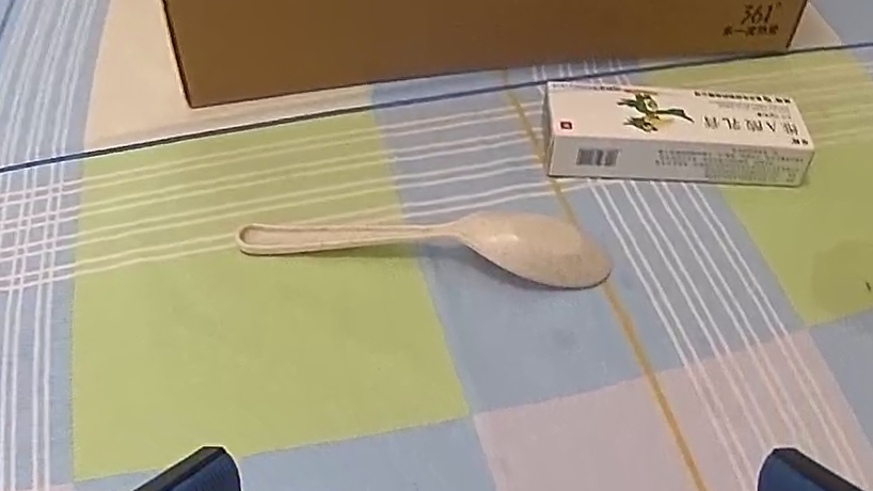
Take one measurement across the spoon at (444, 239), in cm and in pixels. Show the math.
True size ≈ 13.0 cm
Edge pixels: (301, 224), (607, 257)
Apparent size = √((607 - 301)² + (257 - 224)²) = 308 px
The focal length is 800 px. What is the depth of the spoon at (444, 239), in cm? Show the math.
Distance from the camera = focal length · true size / apparent size = 800 · 13.0 / 308 = 33.8 cm
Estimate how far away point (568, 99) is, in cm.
35.9
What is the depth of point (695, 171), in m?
0.361
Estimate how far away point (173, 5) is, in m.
0.318
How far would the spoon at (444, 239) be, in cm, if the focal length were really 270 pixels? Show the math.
Distance from the camera = focal length · true size / apparent size = 270 · 13.0 / 308 = 11.4 cm
